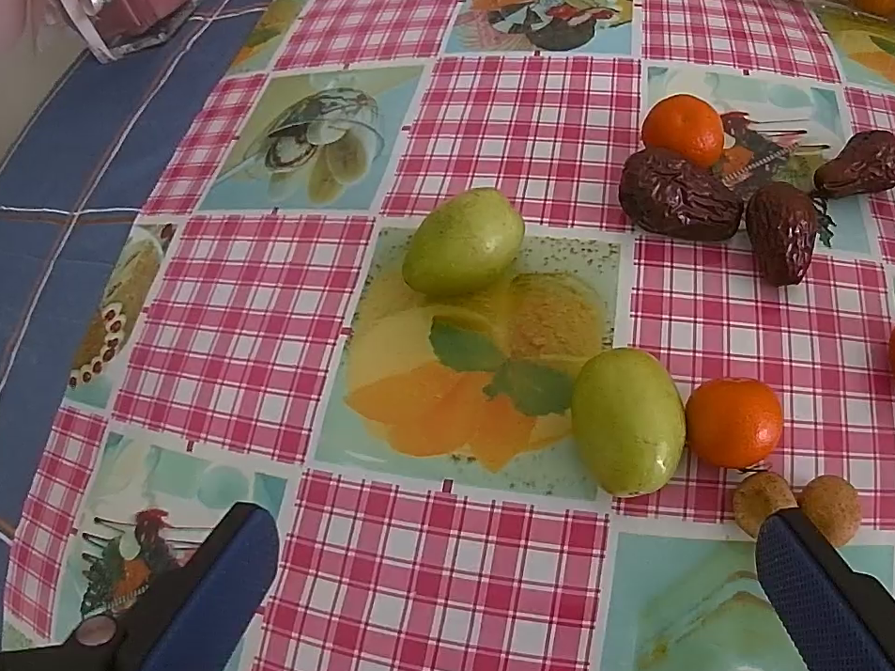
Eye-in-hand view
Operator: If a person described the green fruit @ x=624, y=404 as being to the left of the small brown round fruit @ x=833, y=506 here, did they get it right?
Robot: Yes
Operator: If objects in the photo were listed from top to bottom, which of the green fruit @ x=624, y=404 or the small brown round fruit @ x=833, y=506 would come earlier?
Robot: The green fruit
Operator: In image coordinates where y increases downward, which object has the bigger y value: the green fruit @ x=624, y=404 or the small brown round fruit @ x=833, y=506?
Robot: The small brown round fruit
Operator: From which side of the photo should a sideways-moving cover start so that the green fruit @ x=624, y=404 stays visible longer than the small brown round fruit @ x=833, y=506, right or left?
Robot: Right
